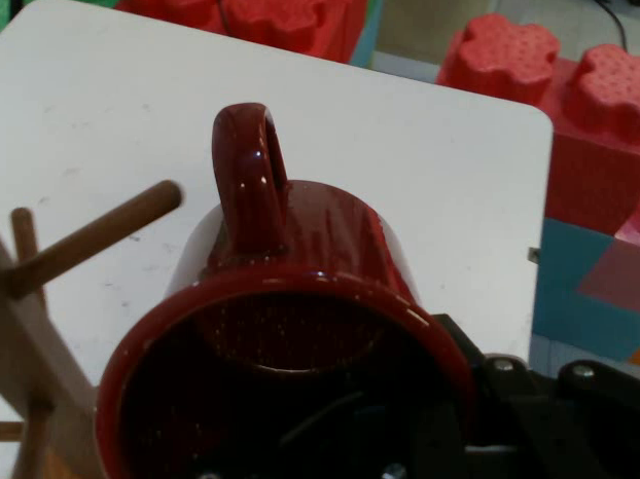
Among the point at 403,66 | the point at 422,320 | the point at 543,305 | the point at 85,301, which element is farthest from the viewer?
the point at 403,66

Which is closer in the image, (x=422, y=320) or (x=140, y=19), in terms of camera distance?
(x=422, y=320)

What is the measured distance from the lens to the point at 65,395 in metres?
0.246

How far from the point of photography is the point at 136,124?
0.615m

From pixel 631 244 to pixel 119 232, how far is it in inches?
33.17

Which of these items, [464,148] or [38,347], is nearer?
[38,347]

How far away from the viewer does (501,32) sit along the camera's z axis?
79.8 cm

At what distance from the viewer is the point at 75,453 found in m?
0.300

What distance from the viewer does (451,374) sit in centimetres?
13.4

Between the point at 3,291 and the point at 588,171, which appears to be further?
the point at 588,171

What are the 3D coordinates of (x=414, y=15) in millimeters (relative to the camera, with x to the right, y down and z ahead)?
(245, -583, 1631)

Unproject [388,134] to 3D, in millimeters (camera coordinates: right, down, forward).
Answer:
(68, -106, 623)

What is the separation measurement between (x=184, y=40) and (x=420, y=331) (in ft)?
2.075

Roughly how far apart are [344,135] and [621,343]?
73.4 centimetres

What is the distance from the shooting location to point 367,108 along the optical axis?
0.644 metres

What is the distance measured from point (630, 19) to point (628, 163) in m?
1.144

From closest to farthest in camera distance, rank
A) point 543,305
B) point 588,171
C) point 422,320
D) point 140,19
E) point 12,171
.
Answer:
point 422,320
point 12,171
point 140,19
point 588,171
point 543,305

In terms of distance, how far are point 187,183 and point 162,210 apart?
403 mm

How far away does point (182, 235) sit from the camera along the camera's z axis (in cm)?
54.0

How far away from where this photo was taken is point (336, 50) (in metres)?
0.916

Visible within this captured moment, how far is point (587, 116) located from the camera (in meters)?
0.759

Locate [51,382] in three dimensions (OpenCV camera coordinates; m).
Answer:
(-0.100, 0.054, 0.235)

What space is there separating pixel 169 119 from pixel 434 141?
265mm
